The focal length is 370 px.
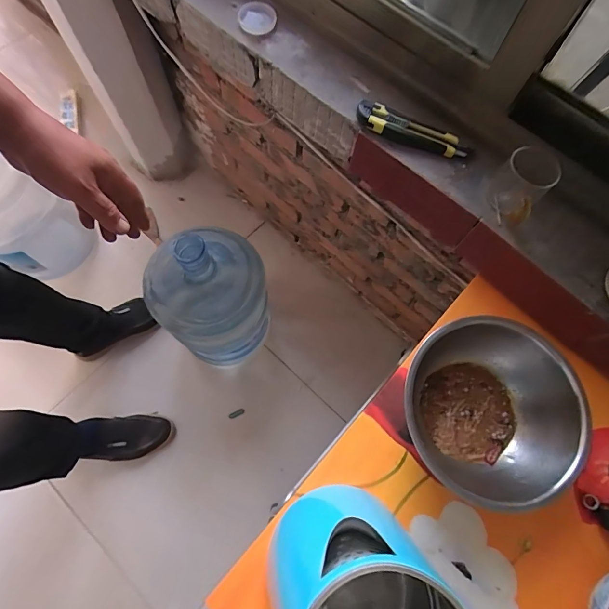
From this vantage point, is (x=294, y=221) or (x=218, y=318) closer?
(x=218, y=318)

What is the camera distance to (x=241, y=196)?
1185mm

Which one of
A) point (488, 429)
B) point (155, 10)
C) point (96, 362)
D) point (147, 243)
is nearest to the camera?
point (488, 429)

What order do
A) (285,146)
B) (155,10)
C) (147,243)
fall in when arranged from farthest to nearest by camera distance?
(147,243), (285,146), (155,10)

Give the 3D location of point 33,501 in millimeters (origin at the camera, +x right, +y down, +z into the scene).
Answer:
(-637, 464, 878)

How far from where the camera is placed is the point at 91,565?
0.871 meters

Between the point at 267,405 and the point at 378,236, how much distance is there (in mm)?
522

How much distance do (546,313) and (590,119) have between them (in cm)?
23.6

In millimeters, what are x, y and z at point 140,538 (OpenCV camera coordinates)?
(-393, 563, 897)

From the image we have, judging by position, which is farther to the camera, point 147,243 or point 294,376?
point 147,243

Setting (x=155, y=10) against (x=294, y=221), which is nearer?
(x=155, y=10)

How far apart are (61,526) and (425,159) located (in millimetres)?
1094

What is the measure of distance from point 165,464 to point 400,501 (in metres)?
0.708

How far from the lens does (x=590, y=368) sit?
50.1 cm

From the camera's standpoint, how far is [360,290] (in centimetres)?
106.3

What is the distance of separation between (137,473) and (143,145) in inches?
35.93

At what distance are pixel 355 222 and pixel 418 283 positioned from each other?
19.6 centimetres

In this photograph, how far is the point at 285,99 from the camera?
1.920ft

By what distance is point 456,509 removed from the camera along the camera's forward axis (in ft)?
1.457

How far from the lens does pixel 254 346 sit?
1.001m

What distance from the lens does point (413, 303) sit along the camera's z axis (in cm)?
89.9

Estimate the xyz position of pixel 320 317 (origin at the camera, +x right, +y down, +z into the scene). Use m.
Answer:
(0.046, 0.038, 1.096)

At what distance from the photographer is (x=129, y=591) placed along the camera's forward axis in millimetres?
866
